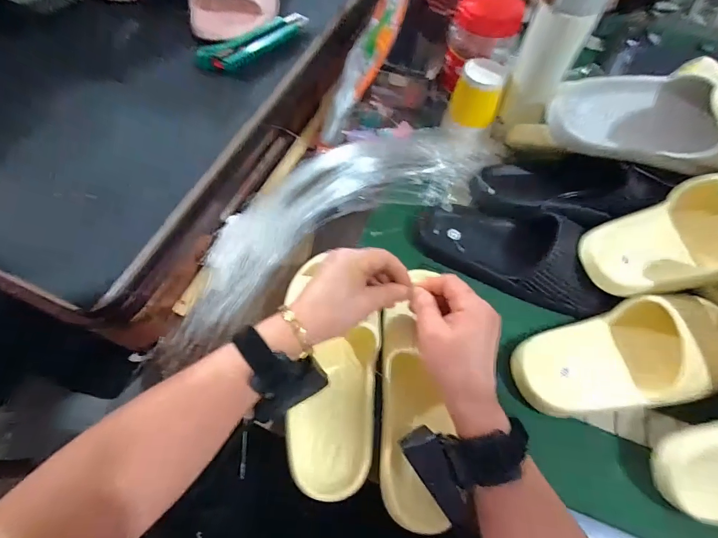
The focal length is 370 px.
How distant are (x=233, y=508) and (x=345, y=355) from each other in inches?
10.76

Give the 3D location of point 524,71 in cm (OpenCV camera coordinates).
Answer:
(21.2, -25.3, 48.0)

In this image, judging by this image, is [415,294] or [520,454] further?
[415,294]

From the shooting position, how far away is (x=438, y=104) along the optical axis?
22.75 inches

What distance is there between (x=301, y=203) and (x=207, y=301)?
6.67 inches

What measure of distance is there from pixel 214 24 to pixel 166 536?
664 millimetres

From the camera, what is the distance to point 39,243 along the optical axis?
19.29 inches

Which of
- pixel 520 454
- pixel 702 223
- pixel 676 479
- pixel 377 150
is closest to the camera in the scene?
pixel 520 454

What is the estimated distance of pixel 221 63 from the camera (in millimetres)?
441

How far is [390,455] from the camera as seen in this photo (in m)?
0.347

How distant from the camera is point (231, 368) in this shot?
0.289 metres

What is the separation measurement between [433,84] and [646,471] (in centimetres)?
54.1

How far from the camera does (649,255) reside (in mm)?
403

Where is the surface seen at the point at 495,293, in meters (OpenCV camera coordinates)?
(0.166, 0.030, 0.457)

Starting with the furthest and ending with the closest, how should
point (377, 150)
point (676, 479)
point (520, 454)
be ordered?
point (377, 150) → point (676, 479) → point (520, 454)

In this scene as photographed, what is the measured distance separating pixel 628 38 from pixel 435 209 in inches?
21.07

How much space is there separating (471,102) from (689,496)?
49.8 centimetres

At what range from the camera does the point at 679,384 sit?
37.4 centimetres

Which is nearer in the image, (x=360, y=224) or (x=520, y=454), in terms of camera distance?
(x=520, y=454)

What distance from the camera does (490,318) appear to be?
1.056 ft

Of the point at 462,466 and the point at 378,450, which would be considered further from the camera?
the point at 378,450

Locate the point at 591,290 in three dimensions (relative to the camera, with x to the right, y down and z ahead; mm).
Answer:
(251, 23, 406)

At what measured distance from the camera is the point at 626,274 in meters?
0.390
